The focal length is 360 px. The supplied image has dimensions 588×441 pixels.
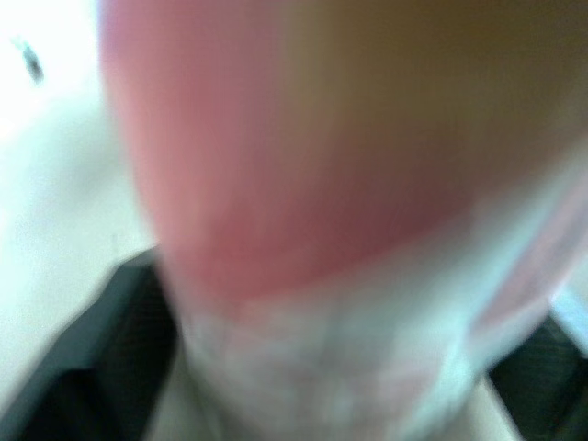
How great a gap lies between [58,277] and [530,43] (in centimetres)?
13.1

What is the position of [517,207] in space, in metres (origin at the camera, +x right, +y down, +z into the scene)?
(0.046, -0.003, 0.074)

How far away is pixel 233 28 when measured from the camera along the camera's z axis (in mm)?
84

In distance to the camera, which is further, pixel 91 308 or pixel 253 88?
pixel 253 88

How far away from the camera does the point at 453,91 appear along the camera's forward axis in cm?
7.0

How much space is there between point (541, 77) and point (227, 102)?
67mm

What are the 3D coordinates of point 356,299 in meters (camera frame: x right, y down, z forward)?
(0.012, 0.016, 0.071)

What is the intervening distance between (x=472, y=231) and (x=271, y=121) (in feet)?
0.161

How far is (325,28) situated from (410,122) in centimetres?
2.7

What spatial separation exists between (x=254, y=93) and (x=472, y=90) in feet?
0.152

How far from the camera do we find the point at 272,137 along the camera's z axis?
8.3 centimetres

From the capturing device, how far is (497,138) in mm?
70

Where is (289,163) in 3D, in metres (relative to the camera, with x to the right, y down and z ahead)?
(-0.001, -0.013, 0.082)

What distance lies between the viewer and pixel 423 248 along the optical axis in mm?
72

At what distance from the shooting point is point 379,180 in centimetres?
7.4

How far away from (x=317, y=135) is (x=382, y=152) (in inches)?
0.58

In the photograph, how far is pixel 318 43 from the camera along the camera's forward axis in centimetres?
7.6

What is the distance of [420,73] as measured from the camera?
71 mm

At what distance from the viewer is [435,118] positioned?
70 millimetres
